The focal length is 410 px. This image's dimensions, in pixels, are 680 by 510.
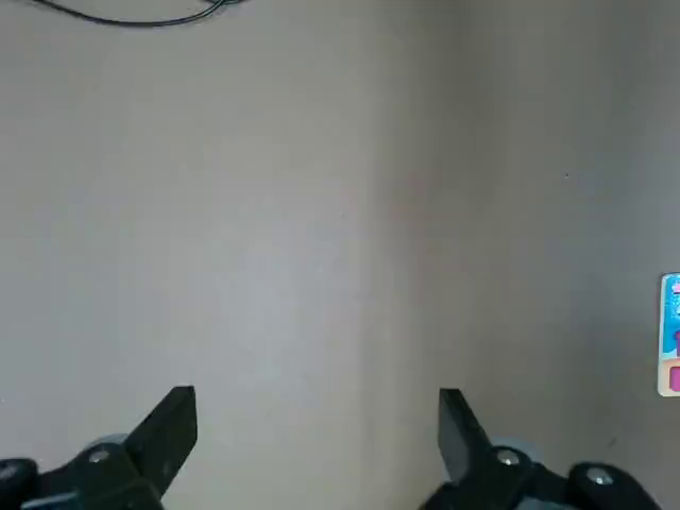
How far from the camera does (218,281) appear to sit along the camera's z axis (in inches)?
22.51

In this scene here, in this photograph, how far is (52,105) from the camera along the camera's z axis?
0.539 metres

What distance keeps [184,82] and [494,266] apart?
0.476 metres

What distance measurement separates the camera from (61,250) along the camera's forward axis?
569 millimetres

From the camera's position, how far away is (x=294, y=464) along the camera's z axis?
61.5cm

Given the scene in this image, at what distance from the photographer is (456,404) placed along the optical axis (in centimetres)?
12.2

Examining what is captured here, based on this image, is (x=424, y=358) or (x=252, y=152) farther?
(x=424, y=358)

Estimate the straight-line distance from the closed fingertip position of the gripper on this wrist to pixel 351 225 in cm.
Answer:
41.2

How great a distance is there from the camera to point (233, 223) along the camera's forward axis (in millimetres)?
558

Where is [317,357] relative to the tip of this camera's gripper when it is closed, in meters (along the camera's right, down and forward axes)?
(-0.027, 0.087, 0.430)

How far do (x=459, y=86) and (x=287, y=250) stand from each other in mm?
308

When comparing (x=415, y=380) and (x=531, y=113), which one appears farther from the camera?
(x=415, y=380)

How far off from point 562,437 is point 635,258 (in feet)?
0.901

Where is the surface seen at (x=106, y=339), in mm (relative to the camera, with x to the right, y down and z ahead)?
(-339, 113, 590)

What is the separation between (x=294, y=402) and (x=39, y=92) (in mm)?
541

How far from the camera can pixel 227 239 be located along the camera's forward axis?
22.13 inches

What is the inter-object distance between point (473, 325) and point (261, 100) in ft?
1.362

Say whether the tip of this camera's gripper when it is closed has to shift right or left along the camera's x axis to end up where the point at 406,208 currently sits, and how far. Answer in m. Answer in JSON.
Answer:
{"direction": "right", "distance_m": 0.094}

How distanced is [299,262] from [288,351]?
5.05 inches

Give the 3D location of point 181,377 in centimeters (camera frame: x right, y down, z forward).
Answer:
(-23.3, 17.0, 59.6)

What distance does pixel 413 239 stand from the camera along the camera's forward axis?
55.6cm

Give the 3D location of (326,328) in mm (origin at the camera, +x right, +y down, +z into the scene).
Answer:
(-21, 95, 579)

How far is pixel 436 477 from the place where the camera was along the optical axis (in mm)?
612

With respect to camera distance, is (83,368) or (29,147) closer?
(29,147)

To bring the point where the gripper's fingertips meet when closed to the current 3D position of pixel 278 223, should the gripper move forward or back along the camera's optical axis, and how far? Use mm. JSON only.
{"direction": "forward", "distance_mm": 401}
